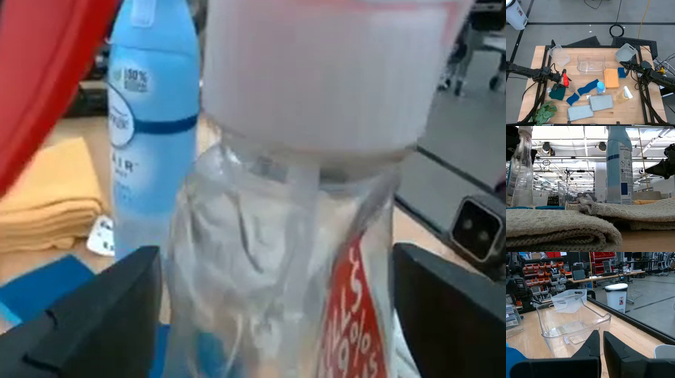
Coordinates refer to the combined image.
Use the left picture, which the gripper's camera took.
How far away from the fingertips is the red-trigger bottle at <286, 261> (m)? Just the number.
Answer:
0.025
